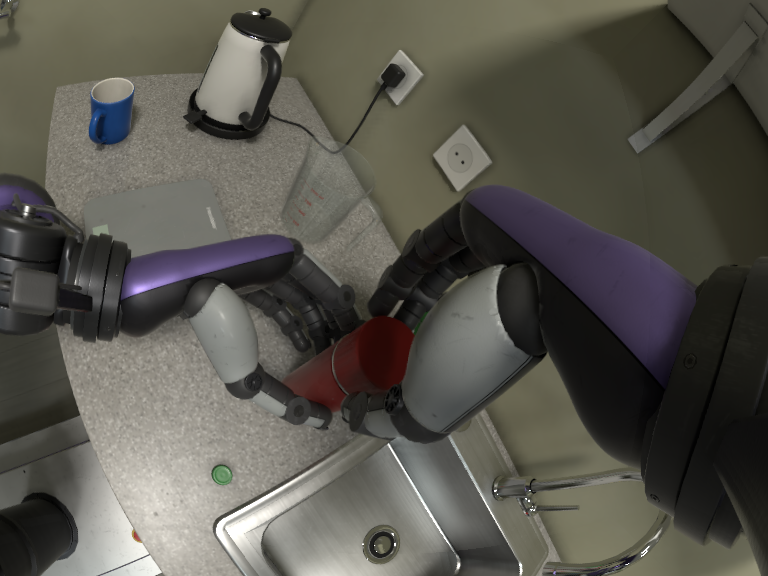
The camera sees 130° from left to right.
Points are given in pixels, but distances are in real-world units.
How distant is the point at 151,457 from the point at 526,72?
0.732m

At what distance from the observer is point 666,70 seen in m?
0.267

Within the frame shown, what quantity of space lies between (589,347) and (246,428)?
0.422m

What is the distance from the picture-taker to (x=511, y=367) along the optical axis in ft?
0.412

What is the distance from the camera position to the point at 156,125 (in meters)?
0.488

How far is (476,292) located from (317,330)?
1.035 ft

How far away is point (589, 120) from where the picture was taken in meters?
0.372

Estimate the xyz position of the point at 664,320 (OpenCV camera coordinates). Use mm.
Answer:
(75, 9, 68)

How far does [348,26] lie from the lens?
24.12 inches

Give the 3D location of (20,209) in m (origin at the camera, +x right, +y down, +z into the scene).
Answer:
(-0.278, -0.060, 0.146)

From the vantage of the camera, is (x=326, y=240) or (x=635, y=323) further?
(x=326, y=240)

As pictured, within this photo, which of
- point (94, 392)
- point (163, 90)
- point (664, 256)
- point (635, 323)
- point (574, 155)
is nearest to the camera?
point (635, 323)

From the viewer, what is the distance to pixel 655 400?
66 millimetres

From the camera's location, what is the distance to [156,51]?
570 millimetres

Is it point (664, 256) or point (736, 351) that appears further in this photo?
point (664, 256)

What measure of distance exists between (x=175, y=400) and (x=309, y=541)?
1.229 ft

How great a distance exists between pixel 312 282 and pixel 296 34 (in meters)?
0.826

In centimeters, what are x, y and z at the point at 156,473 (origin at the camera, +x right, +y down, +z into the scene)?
(-27.2, 22.2, 29.9)

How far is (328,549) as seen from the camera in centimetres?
50.1

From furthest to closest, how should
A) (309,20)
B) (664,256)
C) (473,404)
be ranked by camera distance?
(309,20) > (664,256) > (473,404)

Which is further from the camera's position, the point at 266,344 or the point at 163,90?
the point at 163,90

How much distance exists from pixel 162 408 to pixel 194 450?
2.57 inches

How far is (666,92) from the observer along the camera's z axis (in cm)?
27.9
